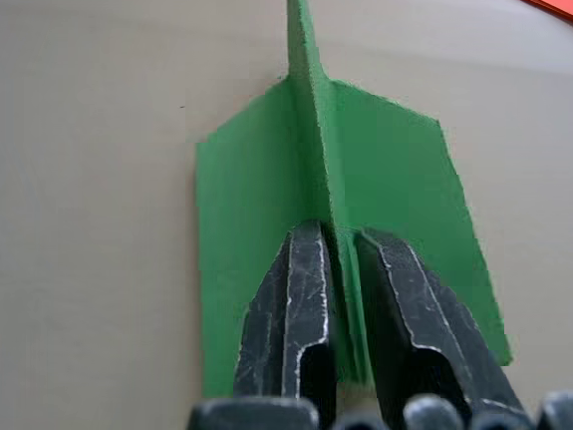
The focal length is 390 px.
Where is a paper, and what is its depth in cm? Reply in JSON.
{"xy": [323, 150], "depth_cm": 9.5}
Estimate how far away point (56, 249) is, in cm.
11.3
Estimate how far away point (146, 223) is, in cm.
12.3
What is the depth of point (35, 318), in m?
0.103
